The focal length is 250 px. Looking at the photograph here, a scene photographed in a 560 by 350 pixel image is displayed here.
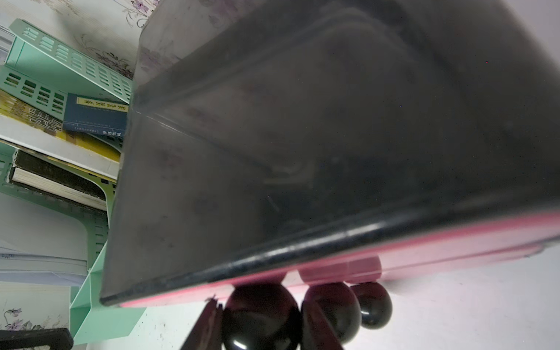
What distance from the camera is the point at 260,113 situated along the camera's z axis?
0.254ft

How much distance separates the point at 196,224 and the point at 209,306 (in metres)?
0.029

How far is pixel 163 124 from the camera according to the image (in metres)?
0.115

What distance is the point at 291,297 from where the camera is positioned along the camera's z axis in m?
0.094

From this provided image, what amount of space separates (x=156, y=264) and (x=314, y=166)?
0.071 meters

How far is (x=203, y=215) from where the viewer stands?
0.267ft

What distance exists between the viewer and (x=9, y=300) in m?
0.460

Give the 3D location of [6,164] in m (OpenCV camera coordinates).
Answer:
(-0.509, -0.018, 0.411)

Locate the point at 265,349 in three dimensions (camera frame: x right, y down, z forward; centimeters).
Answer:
(-0.5, 5.4, 8.2)

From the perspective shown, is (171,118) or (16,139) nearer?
(171,118)

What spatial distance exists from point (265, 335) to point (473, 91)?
0.083 m

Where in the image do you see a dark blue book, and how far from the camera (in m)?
[96, 111], 0.405 m

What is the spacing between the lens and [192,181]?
8.9 centimetres

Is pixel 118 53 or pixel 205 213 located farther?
pixel 118 53

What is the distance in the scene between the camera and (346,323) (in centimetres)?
13.0

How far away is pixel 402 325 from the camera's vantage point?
0.198 m

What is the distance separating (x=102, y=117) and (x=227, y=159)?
0.441 metres

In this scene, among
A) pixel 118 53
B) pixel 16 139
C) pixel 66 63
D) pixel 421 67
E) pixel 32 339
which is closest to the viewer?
pixel 421 67
